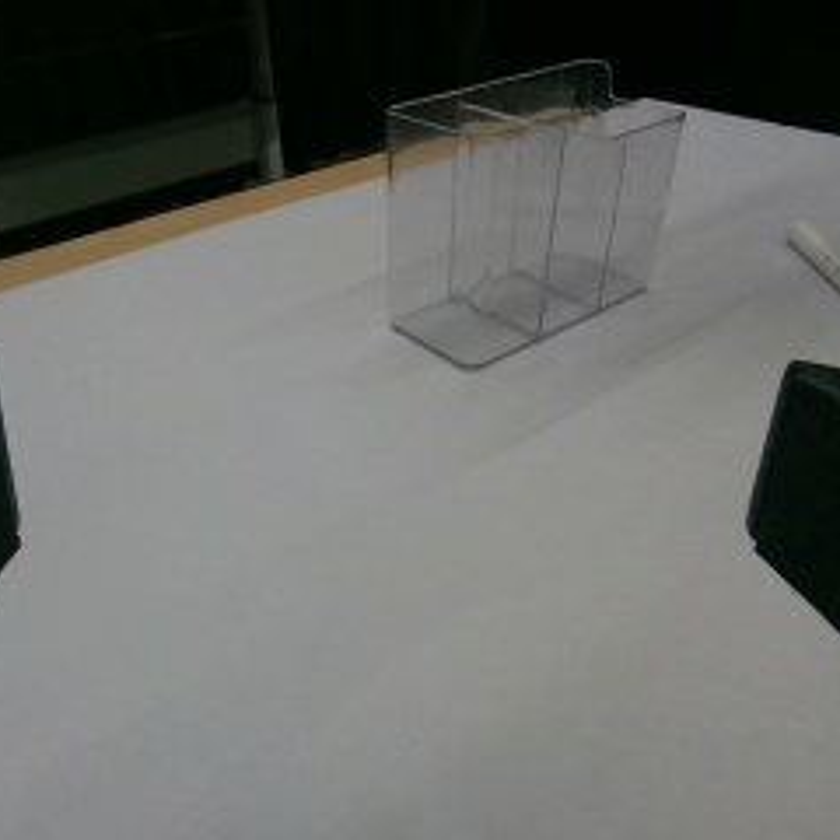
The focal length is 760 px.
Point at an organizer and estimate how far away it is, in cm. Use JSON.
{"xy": [530, 159], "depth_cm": 30.2}
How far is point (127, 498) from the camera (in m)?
0.290
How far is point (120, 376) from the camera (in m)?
0.364
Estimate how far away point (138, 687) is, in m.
0.220
